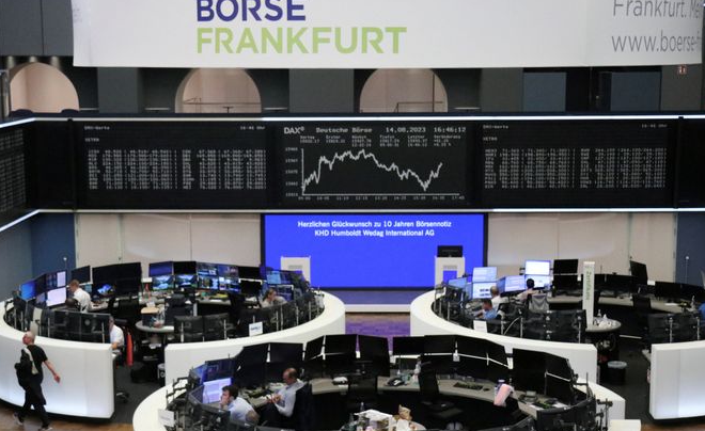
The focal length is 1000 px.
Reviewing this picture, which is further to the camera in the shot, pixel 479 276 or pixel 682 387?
pixel 479 276

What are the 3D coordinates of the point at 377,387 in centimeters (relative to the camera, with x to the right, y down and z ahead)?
(29, 201, 1168)

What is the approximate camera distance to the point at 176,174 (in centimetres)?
1729

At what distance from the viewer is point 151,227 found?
1802cm

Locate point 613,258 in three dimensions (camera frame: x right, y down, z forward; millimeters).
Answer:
(4740, 786, 18106)

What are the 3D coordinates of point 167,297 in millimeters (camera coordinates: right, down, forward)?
(-2984, 1316, 16221)

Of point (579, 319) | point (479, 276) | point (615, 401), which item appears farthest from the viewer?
point (479, 276)

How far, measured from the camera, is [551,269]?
17274mm

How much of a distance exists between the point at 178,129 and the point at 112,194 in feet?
5.38

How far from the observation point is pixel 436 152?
1718 centimetres

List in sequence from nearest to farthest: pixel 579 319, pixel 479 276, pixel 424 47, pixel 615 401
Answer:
pixel 424 47 < pixel 615 401 < pixel 579 319 < pixel 479 276

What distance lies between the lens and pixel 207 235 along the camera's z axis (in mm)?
18015

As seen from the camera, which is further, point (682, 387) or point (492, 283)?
point (492, 283)

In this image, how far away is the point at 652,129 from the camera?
55.8 ft

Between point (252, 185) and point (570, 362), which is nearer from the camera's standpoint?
point (570, 362)

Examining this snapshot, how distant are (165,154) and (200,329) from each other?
473 centimetres

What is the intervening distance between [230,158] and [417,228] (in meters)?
3.54

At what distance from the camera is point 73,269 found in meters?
17.6

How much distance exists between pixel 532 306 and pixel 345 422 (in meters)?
4.79

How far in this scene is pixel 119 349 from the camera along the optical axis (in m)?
13.7

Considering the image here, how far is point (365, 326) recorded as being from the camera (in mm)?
17163

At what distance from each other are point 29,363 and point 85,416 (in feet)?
3.55

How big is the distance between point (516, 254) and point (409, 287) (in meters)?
2.02
